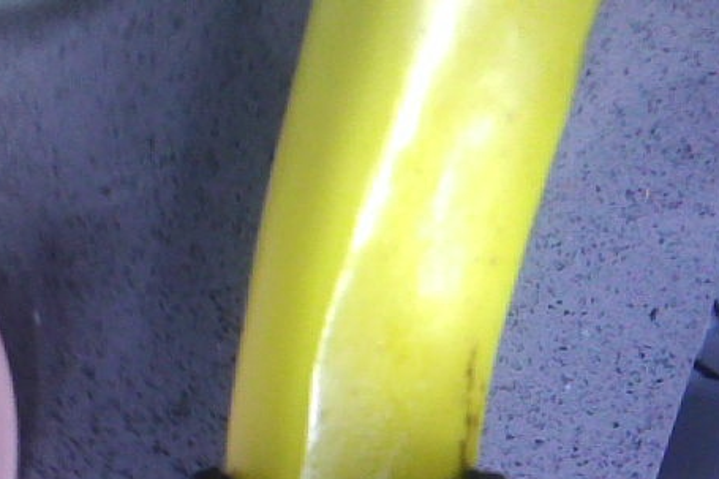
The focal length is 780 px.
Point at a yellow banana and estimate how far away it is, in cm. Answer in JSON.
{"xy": [430, 103], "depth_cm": 10.4}
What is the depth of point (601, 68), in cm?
27.8
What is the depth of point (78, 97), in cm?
24.2
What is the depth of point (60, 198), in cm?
23.9
